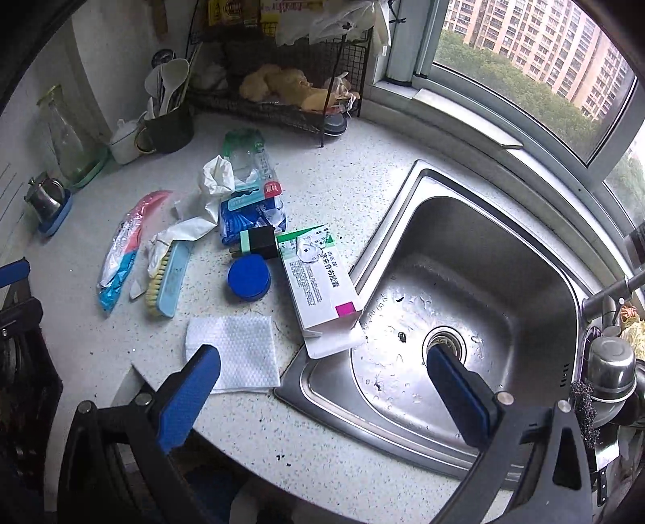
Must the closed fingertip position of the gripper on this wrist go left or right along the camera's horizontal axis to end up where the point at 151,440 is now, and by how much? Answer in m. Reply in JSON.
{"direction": "left", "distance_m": 0.052}

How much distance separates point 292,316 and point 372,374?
24.6 cm

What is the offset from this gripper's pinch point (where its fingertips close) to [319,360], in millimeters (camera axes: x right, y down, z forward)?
(-6, 51, 111)

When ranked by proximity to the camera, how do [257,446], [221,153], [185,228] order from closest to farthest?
[257,446], [185,228], [221,153]

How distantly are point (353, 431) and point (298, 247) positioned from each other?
197 mm

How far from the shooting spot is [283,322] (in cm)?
25.1

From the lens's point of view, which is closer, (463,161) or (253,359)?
(253,359)

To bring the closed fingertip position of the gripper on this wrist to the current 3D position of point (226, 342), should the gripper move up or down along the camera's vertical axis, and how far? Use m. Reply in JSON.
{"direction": "down", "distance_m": 0.032}

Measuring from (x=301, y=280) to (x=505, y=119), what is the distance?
53.2 cm

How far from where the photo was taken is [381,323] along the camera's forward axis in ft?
1.517

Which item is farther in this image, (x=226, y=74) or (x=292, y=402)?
(x=226, y=74)

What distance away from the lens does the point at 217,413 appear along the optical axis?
204 millimetres

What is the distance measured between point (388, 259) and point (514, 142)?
38.7cm

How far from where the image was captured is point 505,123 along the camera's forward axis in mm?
331

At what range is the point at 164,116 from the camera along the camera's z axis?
296 mm

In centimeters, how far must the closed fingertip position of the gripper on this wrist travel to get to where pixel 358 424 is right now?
13.9

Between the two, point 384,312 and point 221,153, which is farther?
point 384,312

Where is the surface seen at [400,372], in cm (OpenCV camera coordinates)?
(14.3, 18.5, 42.3)

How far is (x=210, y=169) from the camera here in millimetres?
260

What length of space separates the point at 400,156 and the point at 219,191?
1.003 feet

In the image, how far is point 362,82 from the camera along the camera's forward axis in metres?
0.359

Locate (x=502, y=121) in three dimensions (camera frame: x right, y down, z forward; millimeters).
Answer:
(365, -314, 333)

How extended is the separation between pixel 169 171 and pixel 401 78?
0.488 m

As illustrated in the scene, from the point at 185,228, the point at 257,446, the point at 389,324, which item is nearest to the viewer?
the point at 257,446

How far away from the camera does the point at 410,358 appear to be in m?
0.437

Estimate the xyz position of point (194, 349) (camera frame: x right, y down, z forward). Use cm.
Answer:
(-13.1, 7.5, 21.5)

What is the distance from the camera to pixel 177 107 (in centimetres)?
30.3
